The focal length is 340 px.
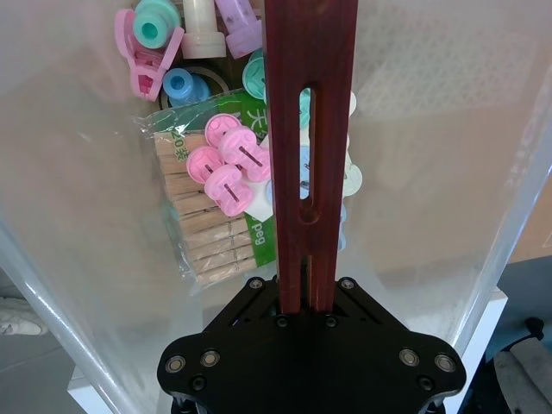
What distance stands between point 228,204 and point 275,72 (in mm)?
150

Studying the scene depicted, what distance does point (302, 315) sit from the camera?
12.7 centimetres

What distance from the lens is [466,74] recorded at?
26.5 cm

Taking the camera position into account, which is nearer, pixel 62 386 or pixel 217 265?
pixel 217 265

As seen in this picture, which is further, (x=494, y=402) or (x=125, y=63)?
(x=494, y=402)

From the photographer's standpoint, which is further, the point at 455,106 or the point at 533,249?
the point at 533,249

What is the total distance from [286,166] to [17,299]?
3.821 ft

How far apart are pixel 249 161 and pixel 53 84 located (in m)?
0.126

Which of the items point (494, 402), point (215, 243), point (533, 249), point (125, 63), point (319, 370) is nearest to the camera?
point (319, 370)

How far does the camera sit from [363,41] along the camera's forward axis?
233mm

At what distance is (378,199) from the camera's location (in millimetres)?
319

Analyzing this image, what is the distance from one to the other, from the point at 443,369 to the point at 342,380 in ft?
0.106

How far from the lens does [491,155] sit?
12.45 inches

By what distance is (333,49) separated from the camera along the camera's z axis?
8.0cm

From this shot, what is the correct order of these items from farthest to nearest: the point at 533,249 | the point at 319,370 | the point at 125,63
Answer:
the point at 533,249 → the point at 125,63 → the point at 319,370

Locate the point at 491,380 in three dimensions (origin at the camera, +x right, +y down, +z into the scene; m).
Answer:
(0.743, 0.595, 1.149)

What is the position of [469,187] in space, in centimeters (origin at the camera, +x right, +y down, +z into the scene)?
(19.4, -2.0, 33.4)

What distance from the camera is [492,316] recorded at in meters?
0.407

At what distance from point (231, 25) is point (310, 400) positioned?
0.196m

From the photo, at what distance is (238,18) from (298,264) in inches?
6.10

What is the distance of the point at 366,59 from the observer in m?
0.241

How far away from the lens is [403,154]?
29.7cm

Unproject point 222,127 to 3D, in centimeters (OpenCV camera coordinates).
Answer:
(-3.3, -5.2, 21.8)
